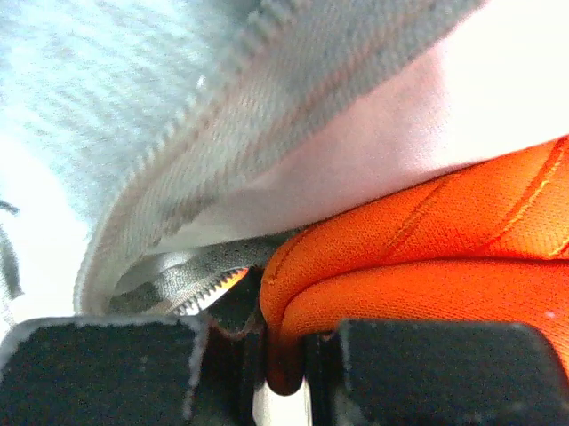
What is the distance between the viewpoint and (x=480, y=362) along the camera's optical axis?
31 mm

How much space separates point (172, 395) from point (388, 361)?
2.0 centimetres

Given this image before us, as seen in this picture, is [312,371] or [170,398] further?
[312,371]

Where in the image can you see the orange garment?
[444, 257]

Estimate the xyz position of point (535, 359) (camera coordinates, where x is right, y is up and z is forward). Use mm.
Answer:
(23, -13, 32)

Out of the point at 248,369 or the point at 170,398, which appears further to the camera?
the point at 248,369

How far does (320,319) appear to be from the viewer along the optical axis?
66 mm

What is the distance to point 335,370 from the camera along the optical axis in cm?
3.1

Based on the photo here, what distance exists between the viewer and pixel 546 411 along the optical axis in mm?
29

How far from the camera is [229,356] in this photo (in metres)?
0.04

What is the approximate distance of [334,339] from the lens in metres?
0.03

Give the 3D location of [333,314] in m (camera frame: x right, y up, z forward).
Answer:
(0.008, -0.019, 0.065)

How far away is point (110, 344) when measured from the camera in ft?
0.11

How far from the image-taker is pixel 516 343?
3.3 centimetres
